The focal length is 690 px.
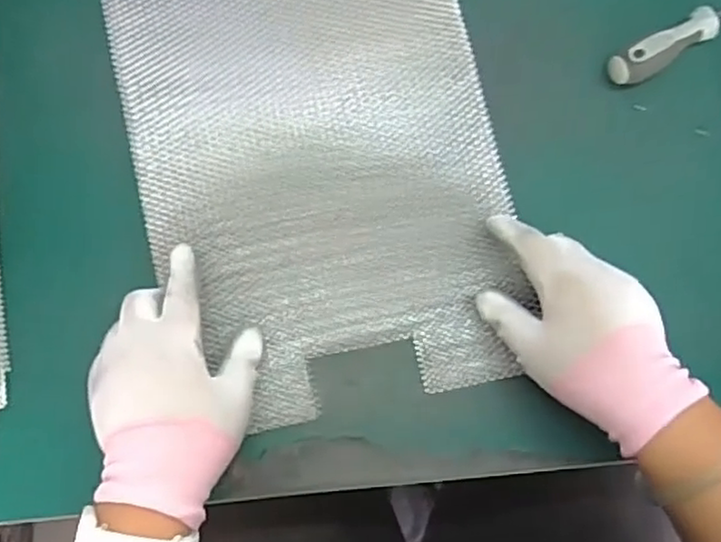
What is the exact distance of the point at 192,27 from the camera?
516 millimetres

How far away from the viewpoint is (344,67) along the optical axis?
0.516 meters

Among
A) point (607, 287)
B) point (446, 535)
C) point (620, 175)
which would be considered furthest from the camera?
point (446, 535)

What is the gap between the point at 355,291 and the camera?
0.479 m

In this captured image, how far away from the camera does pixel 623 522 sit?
52.0cm

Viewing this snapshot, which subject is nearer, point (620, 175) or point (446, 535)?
point (620, 175)

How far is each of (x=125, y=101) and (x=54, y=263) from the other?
16.6 centimetres

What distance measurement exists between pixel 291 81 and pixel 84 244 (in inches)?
9.02

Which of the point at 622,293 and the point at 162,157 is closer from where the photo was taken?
the point at 622,293

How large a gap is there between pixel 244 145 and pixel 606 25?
28.1cm

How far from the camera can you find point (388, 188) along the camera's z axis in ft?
1.632

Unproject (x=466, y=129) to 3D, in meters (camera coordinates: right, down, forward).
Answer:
(0.076, -0.100, 0.503)

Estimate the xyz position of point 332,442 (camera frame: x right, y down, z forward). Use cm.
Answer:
(-1.9, 11.7, 46.1)

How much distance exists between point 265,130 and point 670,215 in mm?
301

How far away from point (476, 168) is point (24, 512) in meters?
0.445

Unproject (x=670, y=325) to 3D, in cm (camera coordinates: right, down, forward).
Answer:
(22.9, 4.1, 50.3)

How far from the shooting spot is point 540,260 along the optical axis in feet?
1.406

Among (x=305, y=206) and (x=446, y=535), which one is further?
(x=446, y=535)

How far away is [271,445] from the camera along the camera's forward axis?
0.454 metres

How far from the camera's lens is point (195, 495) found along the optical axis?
0.391 m

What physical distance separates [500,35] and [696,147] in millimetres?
168

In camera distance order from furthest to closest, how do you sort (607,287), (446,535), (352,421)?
(446,535) → (352,421) → (607,287)

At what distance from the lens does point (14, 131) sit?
1.755 ft
